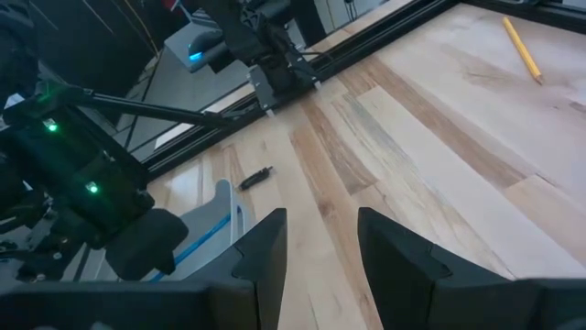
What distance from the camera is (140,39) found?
418.9 centimetres

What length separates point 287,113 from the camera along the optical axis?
1.856 feet

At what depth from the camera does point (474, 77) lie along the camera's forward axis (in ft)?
1.356

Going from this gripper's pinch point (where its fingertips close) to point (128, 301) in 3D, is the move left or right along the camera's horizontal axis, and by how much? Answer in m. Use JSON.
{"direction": "left", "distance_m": 0.031}

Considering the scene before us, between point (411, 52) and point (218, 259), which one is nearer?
point (218, 259)

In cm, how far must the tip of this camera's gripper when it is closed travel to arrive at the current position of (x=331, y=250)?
23.8

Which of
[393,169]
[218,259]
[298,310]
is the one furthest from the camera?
[393,169]

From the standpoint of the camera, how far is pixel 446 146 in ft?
1.173

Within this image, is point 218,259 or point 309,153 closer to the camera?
point 218,259

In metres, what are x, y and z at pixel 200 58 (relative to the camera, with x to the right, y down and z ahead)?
(-0.263, -0.306, 0.835)

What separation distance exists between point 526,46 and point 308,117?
1.083 ft

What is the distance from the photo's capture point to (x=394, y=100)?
1.493 ft

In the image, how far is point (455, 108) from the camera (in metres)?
0.391

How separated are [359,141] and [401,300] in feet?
1.213

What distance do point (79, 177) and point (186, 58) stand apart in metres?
0.748

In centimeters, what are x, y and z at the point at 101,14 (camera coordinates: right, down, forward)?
(-241.1, -191.2, 368.7)

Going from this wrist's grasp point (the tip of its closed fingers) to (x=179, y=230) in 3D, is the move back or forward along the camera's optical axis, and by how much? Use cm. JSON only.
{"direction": "forward", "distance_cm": 14.6}

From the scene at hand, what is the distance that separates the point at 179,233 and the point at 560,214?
1.089 ft

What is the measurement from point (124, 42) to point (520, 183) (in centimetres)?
475.6

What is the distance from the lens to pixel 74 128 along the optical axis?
25.0cm

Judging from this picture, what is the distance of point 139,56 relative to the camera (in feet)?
13.779

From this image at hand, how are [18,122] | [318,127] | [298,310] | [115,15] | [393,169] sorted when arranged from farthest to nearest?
[115,15] > [318,127] > [393,169] > [298,310] > [18,122]

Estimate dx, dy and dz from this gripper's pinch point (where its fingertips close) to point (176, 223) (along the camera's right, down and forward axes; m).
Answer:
(-0.111, 0.030, 0.145)

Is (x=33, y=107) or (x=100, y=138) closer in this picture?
(x=33, y=107)

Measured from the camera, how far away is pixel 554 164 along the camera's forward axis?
288 mm

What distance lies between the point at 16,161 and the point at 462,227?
1.266 ft

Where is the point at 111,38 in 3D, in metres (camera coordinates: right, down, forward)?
(-2.359, -1.666, 3.810)
